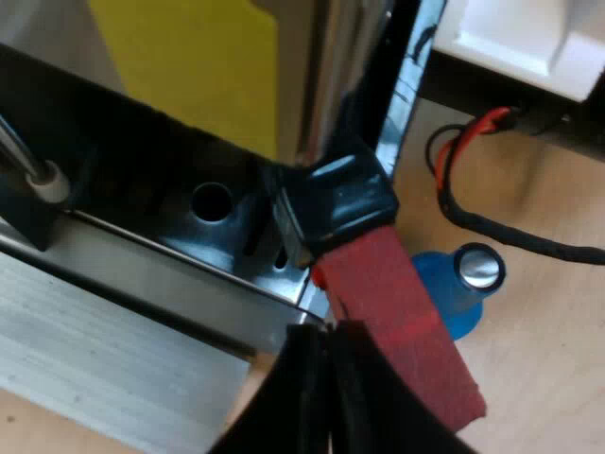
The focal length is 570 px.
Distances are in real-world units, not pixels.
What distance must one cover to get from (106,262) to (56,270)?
22 millimetres

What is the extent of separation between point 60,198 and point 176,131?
0.212 feet

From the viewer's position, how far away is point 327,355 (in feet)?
0.334

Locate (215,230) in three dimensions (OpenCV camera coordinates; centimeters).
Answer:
(-4.3, -0.5, 25.8)

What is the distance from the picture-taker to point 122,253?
0.253 meters

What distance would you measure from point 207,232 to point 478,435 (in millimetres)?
176

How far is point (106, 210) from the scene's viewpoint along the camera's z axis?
0.837 ft

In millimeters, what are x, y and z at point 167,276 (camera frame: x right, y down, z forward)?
(-63, 15, 252)

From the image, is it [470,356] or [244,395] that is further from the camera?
[470,356]

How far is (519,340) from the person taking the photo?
1.043 feet

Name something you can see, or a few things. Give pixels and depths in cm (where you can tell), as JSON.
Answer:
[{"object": "handle", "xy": [364, 251]}, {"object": "blue tamper", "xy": [468, 284], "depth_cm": 25.4}, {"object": "worktop", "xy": [548, 369], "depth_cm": 31.5}, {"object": "espresso machine", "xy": [331, 85], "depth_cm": 7.9}, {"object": "grey ribbed drip tray", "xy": [104, 359], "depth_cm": 24.2}]

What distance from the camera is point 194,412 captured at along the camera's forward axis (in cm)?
24.0

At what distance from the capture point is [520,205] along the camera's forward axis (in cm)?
34.3

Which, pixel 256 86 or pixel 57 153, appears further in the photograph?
pixel 57 153

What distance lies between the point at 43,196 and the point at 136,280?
52 mm

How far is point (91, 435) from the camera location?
28.2 cm

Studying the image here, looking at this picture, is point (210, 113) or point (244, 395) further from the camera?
point (244, 395)

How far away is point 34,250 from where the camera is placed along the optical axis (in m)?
0.251
